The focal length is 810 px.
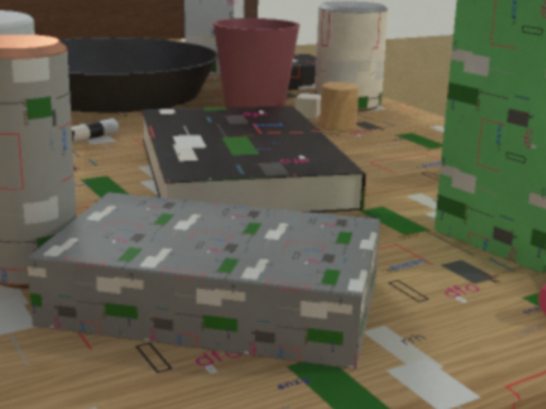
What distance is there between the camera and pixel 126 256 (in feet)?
1.323

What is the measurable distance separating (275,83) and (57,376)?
0.525 metres

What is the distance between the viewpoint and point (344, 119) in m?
0.791

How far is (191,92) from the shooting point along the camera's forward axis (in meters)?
0.885

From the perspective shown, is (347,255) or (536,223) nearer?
(347,255)

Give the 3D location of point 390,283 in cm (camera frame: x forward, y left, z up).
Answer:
(47.3, -6.8, -4.6)

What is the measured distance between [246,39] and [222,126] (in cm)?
16.3

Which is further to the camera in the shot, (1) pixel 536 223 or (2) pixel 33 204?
(1) pixel 536 223

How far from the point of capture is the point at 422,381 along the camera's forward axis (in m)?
0.376

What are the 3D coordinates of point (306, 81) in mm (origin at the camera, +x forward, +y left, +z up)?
(971, -40, 147)

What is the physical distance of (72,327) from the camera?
0.409 m

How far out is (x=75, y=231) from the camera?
1.420 ft

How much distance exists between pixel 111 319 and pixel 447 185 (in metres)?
0.246

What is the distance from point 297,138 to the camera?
0.659m

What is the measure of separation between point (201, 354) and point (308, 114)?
477mm

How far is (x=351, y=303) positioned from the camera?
1.222 ft
